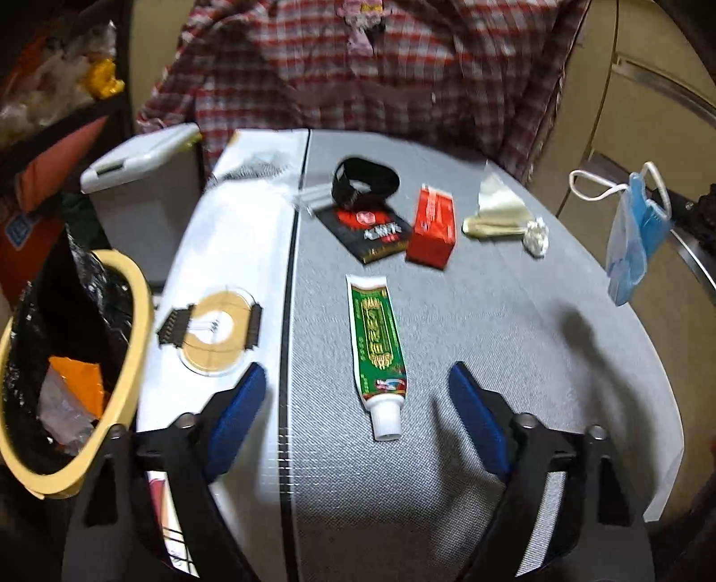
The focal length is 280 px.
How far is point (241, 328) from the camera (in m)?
0.150
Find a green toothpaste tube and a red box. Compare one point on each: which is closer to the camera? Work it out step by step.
Green toothpaste tube: at (377, 348), depth ≈ 14.9 cm
Red box: at (433, 228), depth ≈ 20.2 cm
Comparison: 14.9 < 20.2
Closer to the camera: green toothpaste tube
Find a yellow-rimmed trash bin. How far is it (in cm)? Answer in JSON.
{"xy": [138, 314], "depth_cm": 17.3}
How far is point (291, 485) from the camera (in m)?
0.097
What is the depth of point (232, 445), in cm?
7.3
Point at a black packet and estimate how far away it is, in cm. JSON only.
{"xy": [367, 233], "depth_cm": 22.9}
